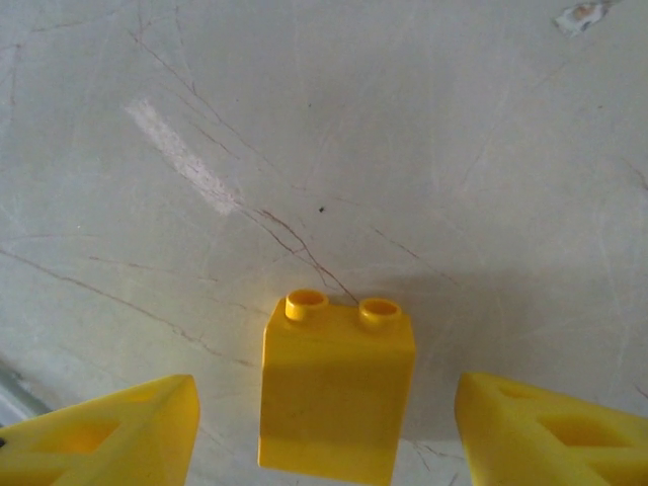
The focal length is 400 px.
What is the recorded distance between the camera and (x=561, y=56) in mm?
75

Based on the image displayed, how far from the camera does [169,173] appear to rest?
91mm

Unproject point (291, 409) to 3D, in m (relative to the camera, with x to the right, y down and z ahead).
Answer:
(-0.006, 0.037, 0.089)

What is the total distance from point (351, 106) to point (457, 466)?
0.318ft

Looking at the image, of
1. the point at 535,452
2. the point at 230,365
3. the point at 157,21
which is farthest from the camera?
the point at 230,365

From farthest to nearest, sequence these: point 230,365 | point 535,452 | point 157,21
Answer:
1. point 230,365
2. point 157,21
3. point 535,452

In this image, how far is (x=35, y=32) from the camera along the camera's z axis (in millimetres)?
85

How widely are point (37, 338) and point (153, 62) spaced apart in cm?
8.2

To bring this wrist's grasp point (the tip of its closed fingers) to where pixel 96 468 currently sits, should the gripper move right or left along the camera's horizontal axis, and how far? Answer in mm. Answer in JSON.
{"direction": "left", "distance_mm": 33}

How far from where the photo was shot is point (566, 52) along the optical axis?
2.93 inches

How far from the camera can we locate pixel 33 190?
96mm

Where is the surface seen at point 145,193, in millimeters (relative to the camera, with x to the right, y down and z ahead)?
(-41, -12, 93)

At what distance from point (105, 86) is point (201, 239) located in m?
0.039

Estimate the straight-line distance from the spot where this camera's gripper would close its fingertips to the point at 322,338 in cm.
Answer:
1.8

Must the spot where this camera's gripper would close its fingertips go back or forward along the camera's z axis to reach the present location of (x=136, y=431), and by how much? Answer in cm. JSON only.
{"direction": "back", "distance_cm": 2.7}

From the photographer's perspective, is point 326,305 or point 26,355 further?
point 26,355

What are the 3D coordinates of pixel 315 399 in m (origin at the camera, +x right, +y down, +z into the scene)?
(-0.001, 0.034, 0.087)

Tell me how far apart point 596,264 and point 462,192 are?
0.111 feet

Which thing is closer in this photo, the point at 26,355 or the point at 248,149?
the point at 248,149

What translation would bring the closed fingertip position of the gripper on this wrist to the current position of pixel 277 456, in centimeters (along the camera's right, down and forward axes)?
(-1.1, 1.5, 0.1)

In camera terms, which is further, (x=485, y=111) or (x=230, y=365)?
(x=230, y=365)

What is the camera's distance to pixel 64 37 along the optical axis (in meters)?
0.084

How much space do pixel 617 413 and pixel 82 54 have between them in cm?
12.6

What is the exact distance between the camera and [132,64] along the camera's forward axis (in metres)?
0.084

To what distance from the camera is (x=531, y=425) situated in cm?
6.6

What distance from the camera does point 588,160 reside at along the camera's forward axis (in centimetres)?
8.0
